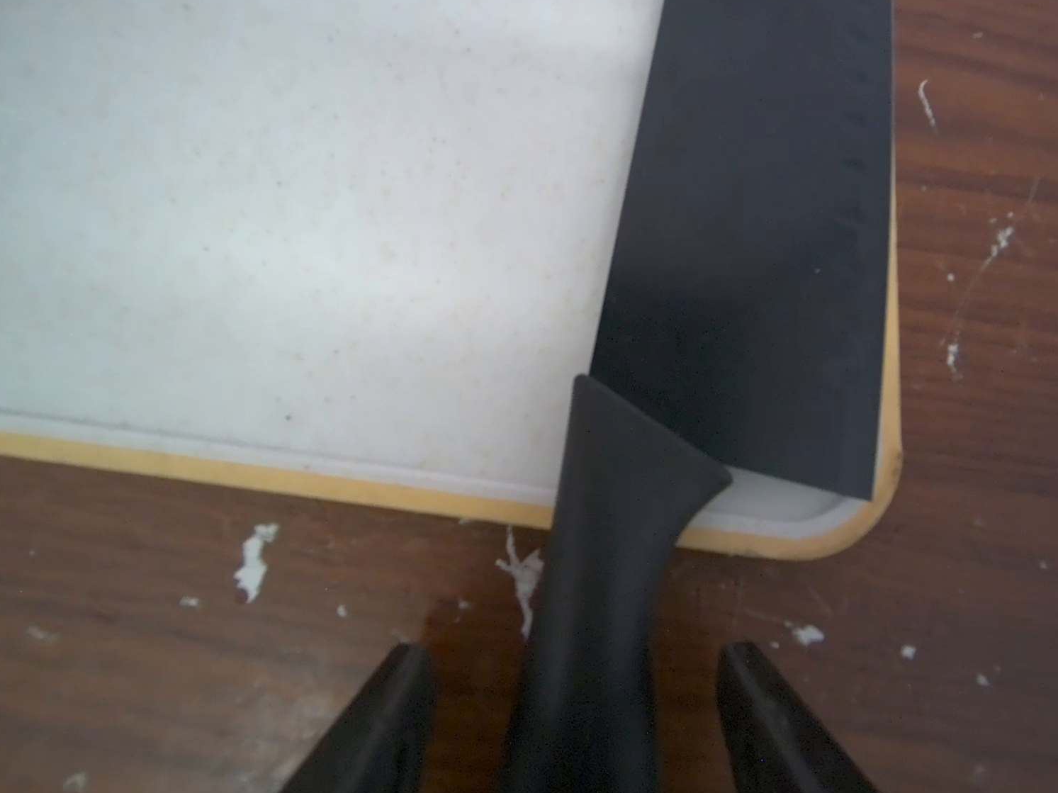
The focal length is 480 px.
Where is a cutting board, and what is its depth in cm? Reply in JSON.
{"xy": [239, 198], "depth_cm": 11.6}
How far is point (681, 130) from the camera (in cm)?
12.3
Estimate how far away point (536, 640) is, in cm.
9.5
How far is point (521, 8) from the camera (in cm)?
13.2
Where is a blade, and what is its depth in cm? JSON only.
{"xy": [740, 336], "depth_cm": 11.2}
